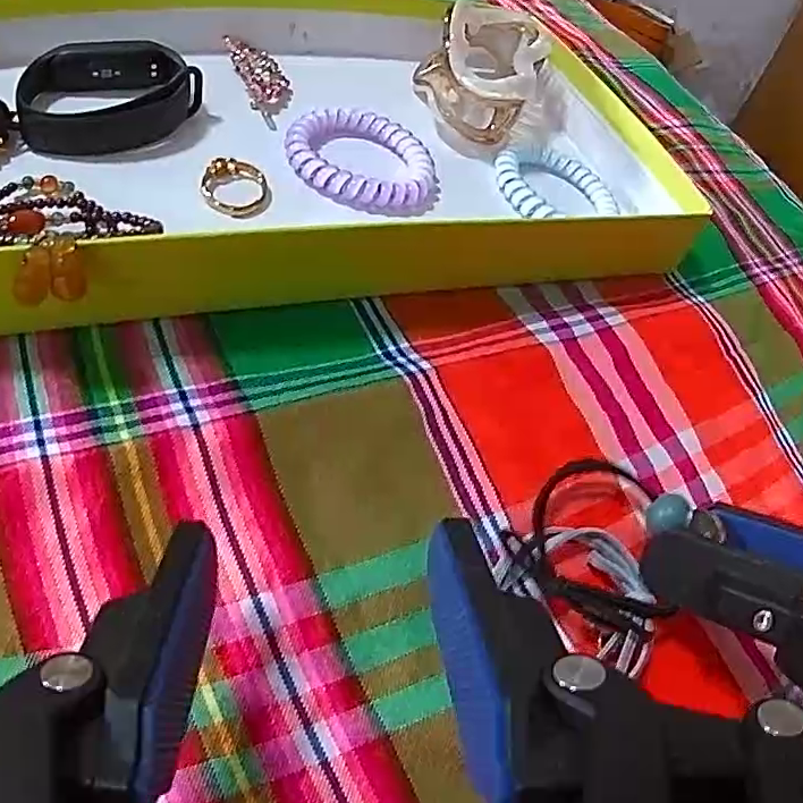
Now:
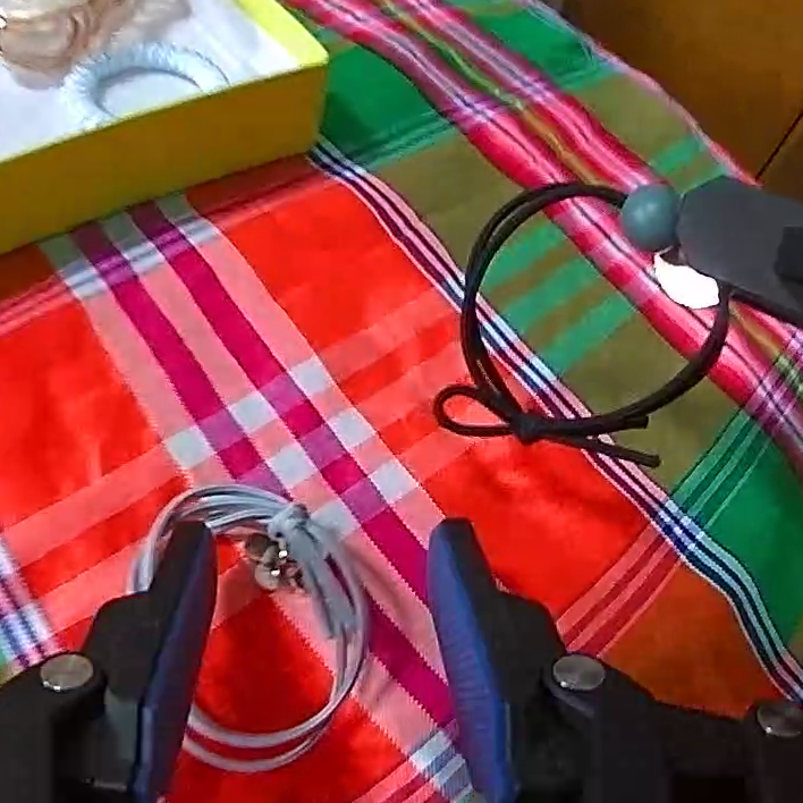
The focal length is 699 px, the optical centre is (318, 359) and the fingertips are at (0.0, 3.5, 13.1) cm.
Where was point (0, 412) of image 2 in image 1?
[498, 416]
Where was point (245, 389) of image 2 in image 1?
[652, 440]
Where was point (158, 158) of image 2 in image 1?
[582, 250]
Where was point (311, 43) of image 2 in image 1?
[700, 197]
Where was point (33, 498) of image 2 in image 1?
[530, 489]
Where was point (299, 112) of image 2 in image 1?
[675, 246]
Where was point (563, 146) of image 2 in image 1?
out of view
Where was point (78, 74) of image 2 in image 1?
[508, 156]
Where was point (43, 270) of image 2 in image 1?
[506, 312]
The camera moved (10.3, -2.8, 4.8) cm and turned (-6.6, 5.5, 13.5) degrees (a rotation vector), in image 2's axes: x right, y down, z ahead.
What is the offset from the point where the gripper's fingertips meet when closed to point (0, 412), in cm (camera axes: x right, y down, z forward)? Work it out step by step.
In image 1: (498, 416)
Lens distortion: large, but it has little effect on this depth
Without the rotation = (498, 416) rotated by (6.6, -5.5, -13.5) degrees = (427, 301)
Shift in x = 427 − 0 = 427 px
Pixels from centre = 427 − 318 = 109 px
Depth = (focal length × move right − pixels from centre × move ahead) / shift = (699 × 10.3 − 109 × 4.8) / 427 = (7199.7 − 523.2) / 427 = 6676.5 / 427 = 15.6 cm
Right of the camera ≈ -7.7 cm
Down from the camera ≈ 1.3 cm
From the fingertips = (right, down, depth) − fingertips = (-7.7, 1.3, 15.6) − (0.0, 3.5, 13.1) = (-7.7, -2.2, 2.5) cm
Would the fingertips close on that exact spot? no
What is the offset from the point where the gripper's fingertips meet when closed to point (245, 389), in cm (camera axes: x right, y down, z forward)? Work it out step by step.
In image 1: (652, 440)
Lens distortion: too large to triangulate
Depth ≈ 16.2 cm
Right of the camera = (x − centre x) × depth / focal length = (245 − 318) × 16.2 / 699 = -1.7 cm
Down from the camera = (y − centre y) × depth / focal length = (389 − 359) × 16.2 / 699 = 0.7 cm
From the fingertips = (right, down, depth) − fingertips = (-1.7, 0.7, 16.2) − (0.0, 3.5, 13.1) = (-1.7, -2.8, 3.1) cm
Would the fingertips close on that exact spot? no
